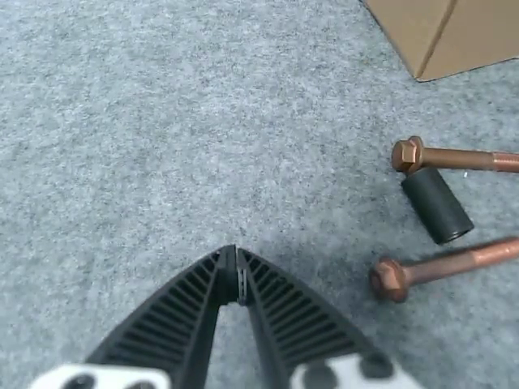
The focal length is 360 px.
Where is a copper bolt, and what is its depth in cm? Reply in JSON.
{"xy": [392, 279], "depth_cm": 15.3}
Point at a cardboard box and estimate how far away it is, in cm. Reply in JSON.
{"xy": [442, 38], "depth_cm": 19.2}
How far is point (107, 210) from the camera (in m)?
0.190
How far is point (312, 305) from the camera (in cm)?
9.5
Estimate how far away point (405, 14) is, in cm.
21.1
